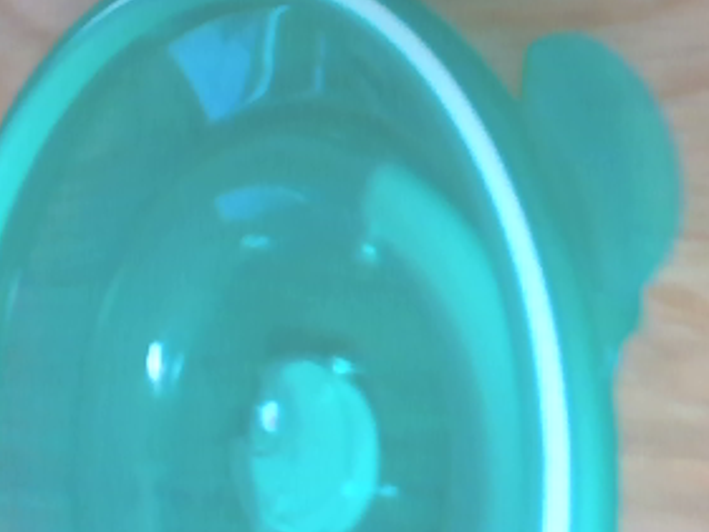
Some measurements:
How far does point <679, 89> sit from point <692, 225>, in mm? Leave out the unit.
20
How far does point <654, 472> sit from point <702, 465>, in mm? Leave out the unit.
8
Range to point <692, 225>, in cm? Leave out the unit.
21.8
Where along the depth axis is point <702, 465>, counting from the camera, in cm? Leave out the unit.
21.6
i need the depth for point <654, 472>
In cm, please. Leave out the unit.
22.1
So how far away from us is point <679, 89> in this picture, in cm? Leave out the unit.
21.9
